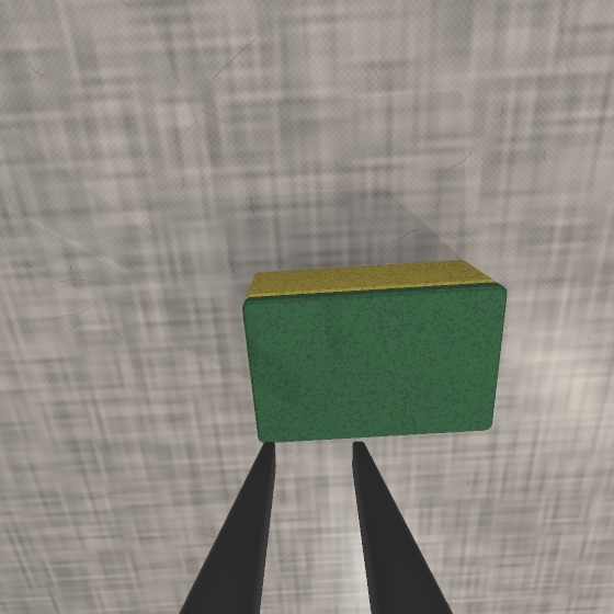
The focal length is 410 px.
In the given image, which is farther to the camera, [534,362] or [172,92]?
[534,362]

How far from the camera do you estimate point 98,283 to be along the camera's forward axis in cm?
16.7

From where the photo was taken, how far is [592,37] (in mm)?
139

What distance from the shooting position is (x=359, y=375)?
0.463ft

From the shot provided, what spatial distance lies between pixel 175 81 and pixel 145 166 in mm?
31

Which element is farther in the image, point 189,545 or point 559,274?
point 189,545

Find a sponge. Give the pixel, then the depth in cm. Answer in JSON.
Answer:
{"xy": [373, 350], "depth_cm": 13.8}

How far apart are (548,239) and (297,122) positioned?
0.351ft

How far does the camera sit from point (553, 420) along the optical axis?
0.632 feet

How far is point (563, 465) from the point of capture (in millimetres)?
202

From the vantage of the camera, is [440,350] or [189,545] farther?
[189,545]

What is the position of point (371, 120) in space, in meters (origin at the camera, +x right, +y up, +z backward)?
(0.023, 0.066, -0.147)

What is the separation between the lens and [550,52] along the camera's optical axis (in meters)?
0.14

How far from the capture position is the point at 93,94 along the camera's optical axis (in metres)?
0.14

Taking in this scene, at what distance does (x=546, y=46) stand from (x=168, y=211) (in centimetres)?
14.4

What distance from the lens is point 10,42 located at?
0.451 feet

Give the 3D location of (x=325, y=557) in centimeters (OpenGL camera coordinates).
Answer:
(1.0, -13.4, -22.1)

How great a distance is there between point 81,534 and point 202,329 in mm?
135
